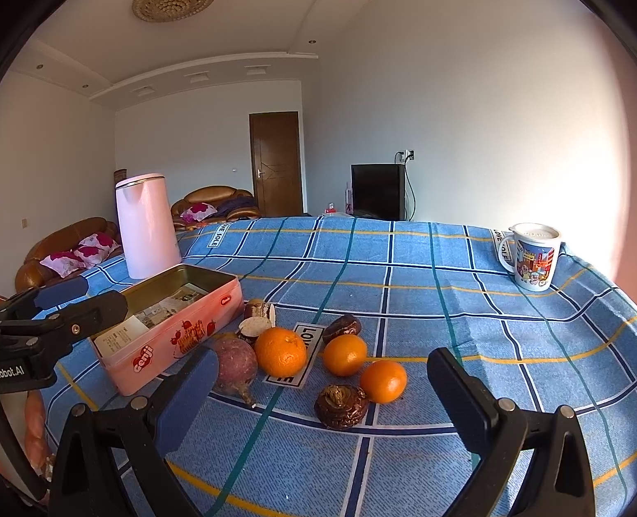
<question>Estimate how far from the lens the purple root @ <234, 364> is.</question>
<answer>That's 169 millimetres.</answer>
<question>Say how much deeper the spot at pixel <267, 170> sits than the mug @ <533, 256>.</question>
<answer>Just about 3998 millimetres.</answer>
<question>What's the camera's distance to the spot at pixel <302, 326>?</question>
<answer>Somewhere near 277 millimetres.</answer>
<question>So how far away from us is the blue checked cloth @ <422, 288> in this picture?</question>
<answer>The depth is 342 millimetres.</answer>
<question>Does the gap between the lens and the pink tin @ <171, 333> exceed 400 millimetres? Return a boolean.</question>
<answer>false</answer>
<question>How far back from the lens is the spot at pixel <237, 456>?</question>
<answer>I'd say 125 millimetres.</answer>
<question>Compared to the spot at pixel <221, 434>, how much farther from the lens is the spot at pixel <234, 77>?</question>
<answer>About 3152 millimetres.</answer>
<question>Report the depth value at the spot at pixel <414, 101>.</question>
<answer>About 1444 millimetres.</answer>
